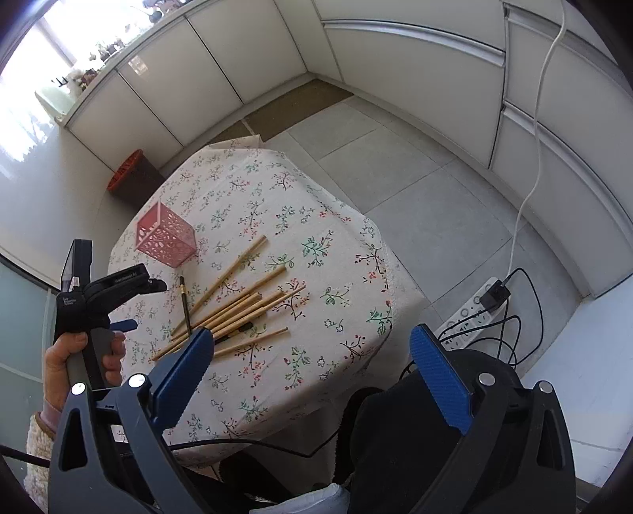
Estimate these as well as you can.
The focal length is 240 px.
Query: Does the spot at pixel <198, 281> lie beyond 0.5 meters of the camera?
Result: no
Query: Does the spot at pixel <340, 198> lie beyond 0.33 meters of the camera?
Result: yes
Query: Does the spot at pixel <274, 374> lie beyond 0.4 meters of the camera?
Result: no
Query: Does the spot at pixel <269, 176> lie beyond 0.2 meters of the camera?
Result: yes
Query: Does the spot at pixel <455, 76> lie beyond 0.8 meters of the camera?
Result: no
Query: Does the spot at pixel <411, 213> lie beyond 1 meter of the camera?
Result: no
